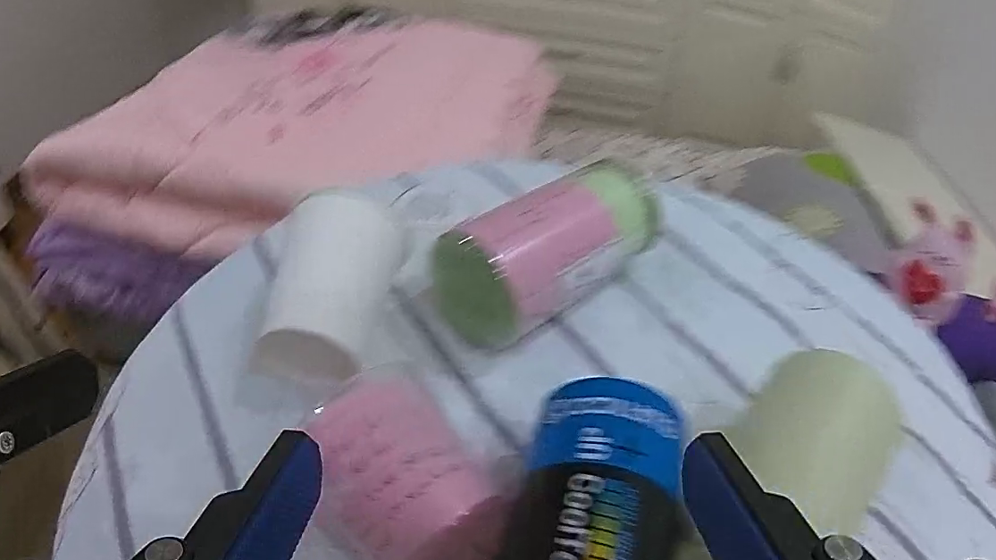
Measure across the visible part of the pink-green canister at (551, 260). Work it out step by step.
True span ≈ 6.3 cm
Opposite edges: (513, 200), (577, 300)
Span in pixels = sqrt((577 - 513)^2 + (300 - 200)^2) = 119 px
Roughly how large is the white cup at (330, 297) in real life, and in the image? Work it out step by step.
True span ≈ 9.8 cm
Opposite edges: (311, 380), (356, 194)
Span in pixels = sqrt((356 - 311)^2 + (380 - 194)^2) = 191 px
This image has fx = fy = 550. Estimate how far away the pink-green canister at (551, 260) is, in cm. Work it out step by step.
Depth = focal length * true span / span in pixels = 550 * 6.3 / 119 = 29.1 cm
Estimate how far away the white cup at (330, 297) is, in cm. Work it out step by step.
Depth = focal length * true span / span in pixels = 550 * 9.8 / 191 = 28.2 cm
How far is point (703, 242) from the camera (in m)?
0.386
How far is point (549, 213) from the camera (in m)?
0.288
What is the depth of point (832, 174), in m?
1.098
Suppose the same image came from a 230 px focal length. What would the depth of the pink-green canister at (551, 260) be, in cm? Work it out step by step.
Depth = focal length * true span / span in pixels = 230 * 6.3 / 119 = 12.2 cm
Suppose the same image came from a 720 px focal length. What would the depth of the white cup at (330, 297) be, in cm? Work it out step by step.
Depth = focal length * true span / span in pixels = 720 * 9.8 / 191 = 36.9 cm
